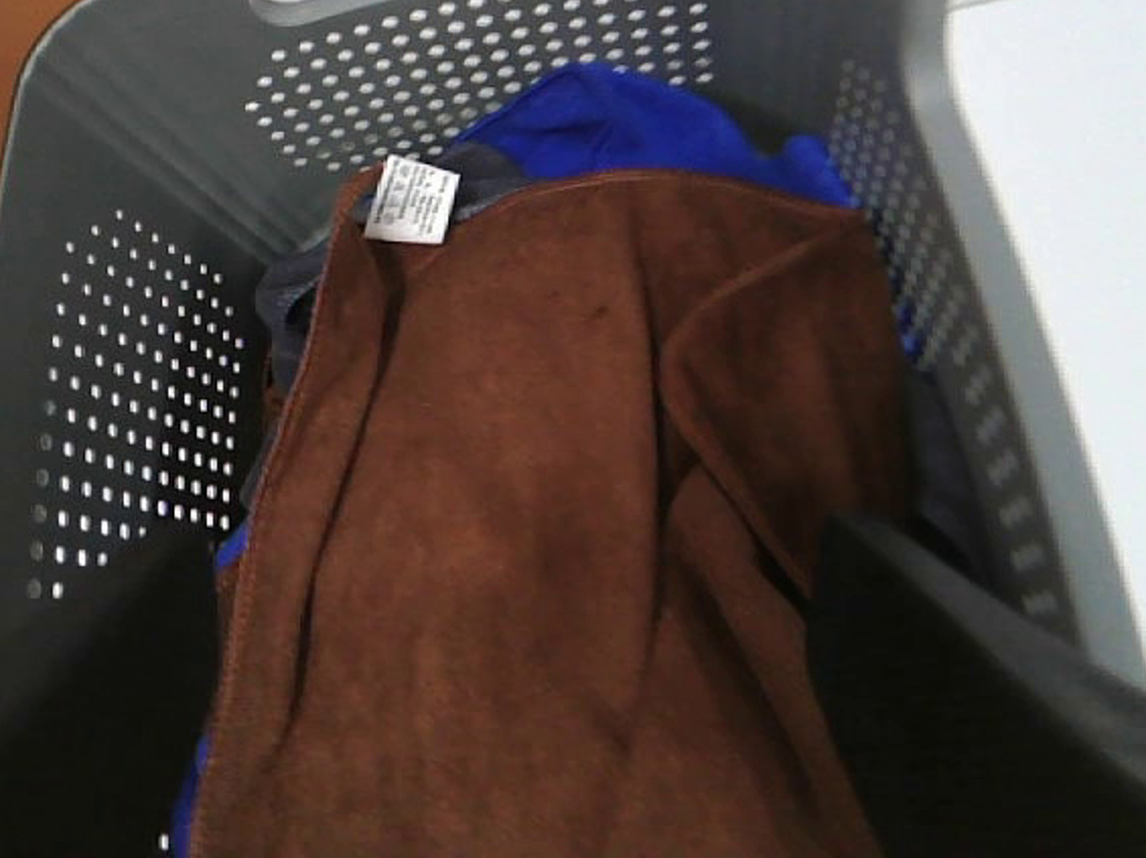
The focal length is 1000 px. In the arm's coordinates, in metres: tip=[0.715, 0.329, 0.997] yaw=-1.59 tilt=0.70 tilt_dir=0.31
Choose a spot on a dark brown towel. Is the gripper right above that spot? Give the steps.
Dark brown towel: at (556, 554)
Spot straight below the gripper: (640, 614)
Offset right in the image: about -0.023 m
Offset up in the image: about 0.015 m
Image right, in the arm's axes = (cos(yaw), sin(yaw)) = (cos(-1.59), sin(-1.59)) = (-0.019, -1.000)
Image up, in the arm's axes = (-sin(yaw), cos(yaw)) = (1.000, -0.019)
Move = offset right * image right + offset up * image up = -0.023 * (-0.019, -1.000) + 0.015 * (1.000, -0.019) = (0.015, 0.023) m
Target = tip + move = (0.715, 0.329) + (0.015, 0.023) = (0.730, 0.352) m
Length of the move = sqrt(0.015^2 + 0.023^2) = 0.027 m
Lined up (within 0.02 m)? 0.027 >= 0.02, so no
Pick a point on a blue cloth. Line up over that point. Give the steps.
Blue cloth: at (597, 118)
Spot straight below the gripper: (640, 614)
Offset right in the image: about -0.019 m
Offset up in the image: about 0.178 m
Image right, in the arm's axes = (cos(yaw), sin(yaw)) = (cos(-1.59), sin(-1.59)) = (-0.019, -1.000)
Image up, in the arm's axes = (-sin(yaw), cos(yaw)) = (1.000, -0.019)
Move = offset right * image right + offset up * image up = -0.019 * (-0.019, -1.000) + 0.178 * (1.000, -0.019) = (0.178, 0.016) m
Target = tip + move = (0.715, 0.329) + (0.178, 0.016) = (0.893, 0.345) m
Length of the move = sqrt(0.178^2 + 0.016^2) = 0.179 m
Lined up to begin with (within 0.02 m)? 0.179 >= 0.02, so no
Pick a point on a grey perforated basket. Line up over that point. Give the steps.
Grey perforated basket: at (130, 392)
Spot straight below the gripper: (640, 614)
Offset right in the image: about -0.168 m
Offset up in the image: about 0.069 m
Image right, in the arm's axes = (cos(yaw), sin(yaw)) = (cos(-1.59), sin(-1.59)) = (-0.019, -1.000)
Image up, in the arm's axes = (-sin(yaw), cos(yaw)) = (1.000, -0.019)
Move = offset right * image right + offset up * image up = -0.168 * (-0.019, -1.000) + 0.069 * (1.000, -0.019) = (0.072, 0.167) m
Target = tip + move = (0.715, 0.329) + (0.072, 0.167) = (0.787, 0.496) m
Length of the move = sqrt(0.072^2 + 0.167^2) = 0.182 m
Lined up to begin with (within 0.02 m)? 0.182 >= 0.02, so no
